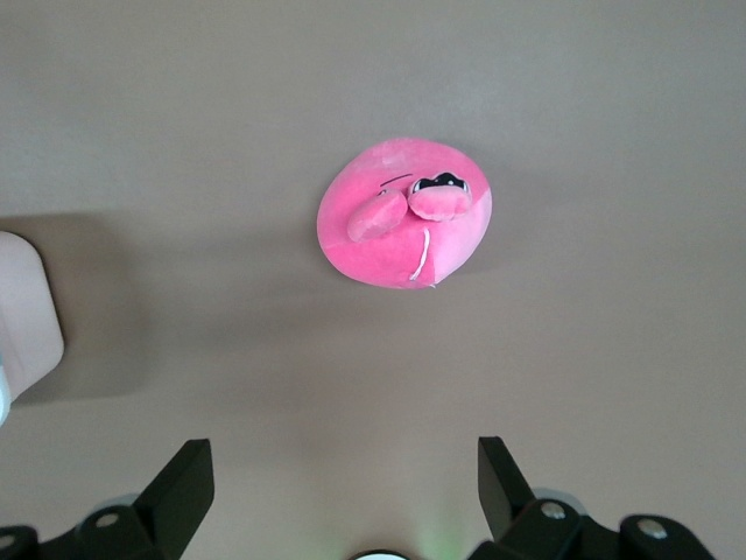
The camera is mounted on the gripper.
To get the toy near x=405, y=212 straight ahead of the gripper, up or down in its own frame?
Up.
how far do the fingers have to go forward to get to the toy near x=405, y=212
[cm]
24.6 cm.
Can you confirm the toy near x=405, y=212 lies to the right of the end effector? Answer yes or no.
Yes.
